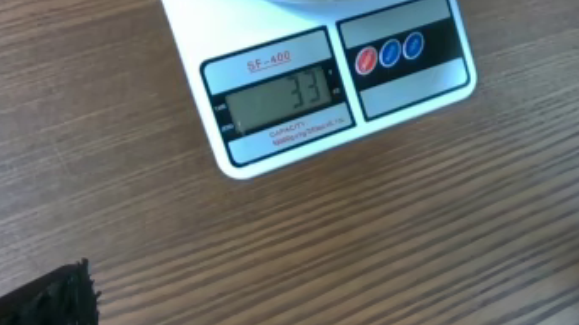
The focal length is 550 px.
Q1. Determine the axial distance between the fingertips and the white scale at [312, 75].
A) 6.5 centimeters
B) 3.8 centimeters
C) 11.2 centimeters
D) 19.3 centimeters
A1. D) 19.3 centimeters

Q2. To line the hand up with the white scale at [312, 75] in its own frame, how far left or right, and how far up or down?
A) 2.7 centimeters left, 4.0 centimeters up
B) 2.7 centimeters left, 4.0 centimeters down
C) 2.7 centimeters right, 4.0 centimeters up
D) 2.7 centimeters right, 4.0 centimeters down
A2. B) 2.7 centimeters left, 4.0 centimeters down

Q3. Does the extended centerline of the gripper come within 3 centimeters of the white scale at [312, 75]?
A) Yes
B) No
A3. B) No

